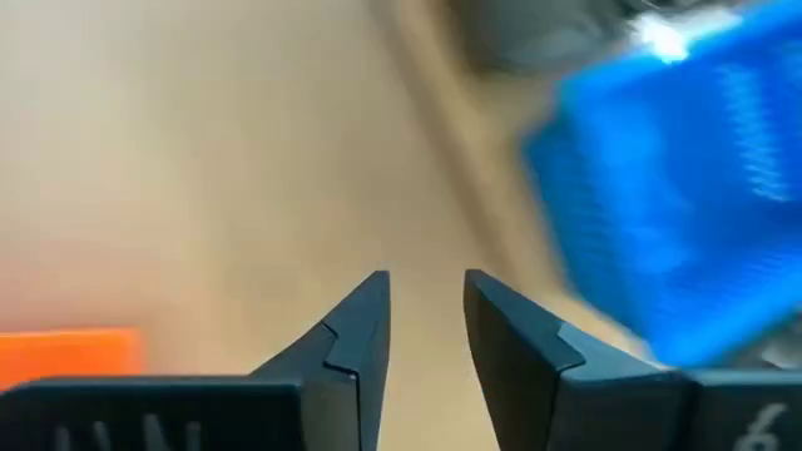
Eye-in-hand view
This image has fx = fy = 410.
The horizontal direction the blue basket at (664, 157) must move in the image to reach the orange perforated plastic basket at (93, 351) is left.
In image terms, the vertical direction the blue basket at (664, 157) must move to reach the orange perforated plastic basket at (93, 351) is down.
